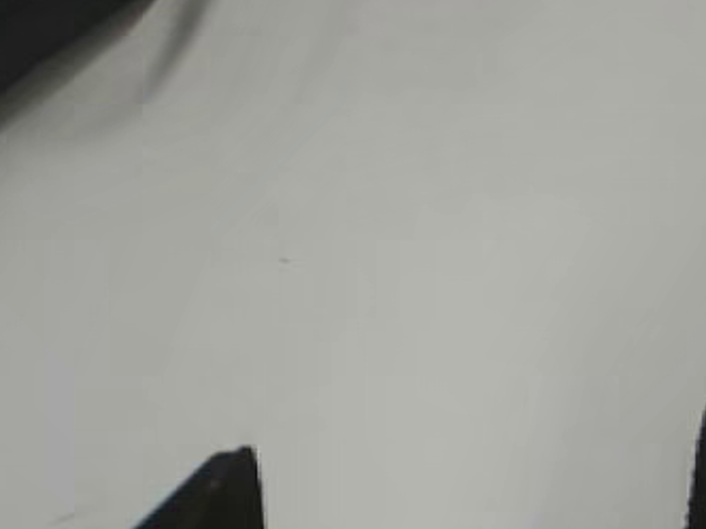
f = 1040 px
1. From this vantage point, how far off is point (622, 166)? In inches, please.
I'd estimate 16.9 in.
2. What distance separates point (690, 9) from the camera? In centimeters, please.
I'd estimate 48.4 cm.
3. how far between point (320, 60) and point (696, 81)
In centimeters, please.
About 17.3 cm apart.
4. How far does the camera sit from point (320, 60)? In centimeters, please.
Approximately 49.5 cm.
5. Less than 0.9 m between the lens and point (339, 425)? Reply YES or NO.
YES
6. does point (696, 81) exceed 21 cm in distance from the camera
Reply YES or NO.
YES
